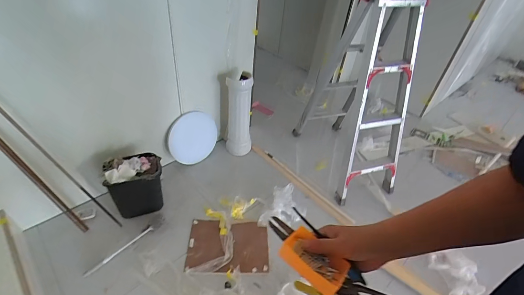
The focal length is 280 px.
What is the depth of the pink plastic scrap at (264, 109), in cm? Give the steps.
Edge pixels: (252, 104), (273, 113)
Real size: about 16.2 cm
Apparent size = sqrt((273 - 252)^2 + (113 - 104)^2) = 23 px
Distance = focal length * real size / apparent size = 280 * 16.2 / 23 = 197.2 cm
